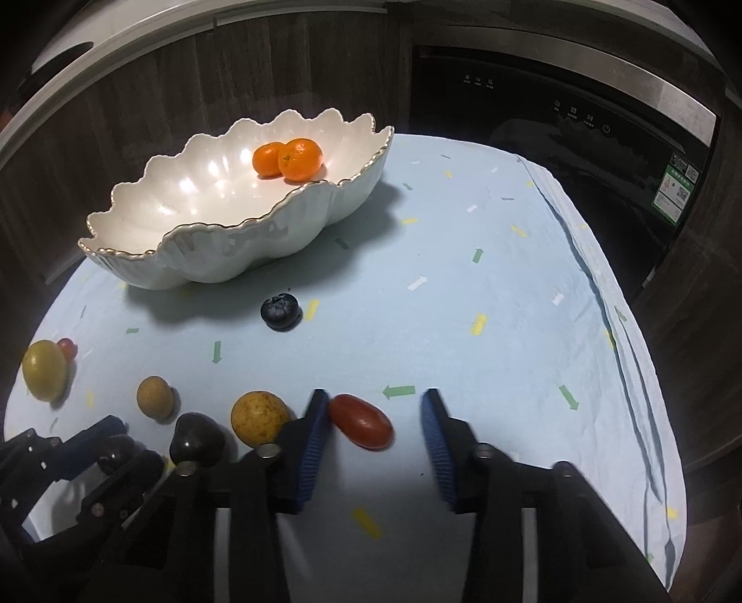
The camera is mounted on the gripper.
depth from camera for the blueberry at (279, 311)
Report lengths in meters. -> 0.150 m.
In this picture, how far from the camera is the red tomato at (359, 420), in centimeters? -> 11.0 cm.
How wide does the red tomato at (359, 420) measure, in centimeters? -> 1.7 cm.
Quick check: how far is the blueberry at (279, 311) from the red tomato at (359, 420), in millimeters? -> 75 mm.
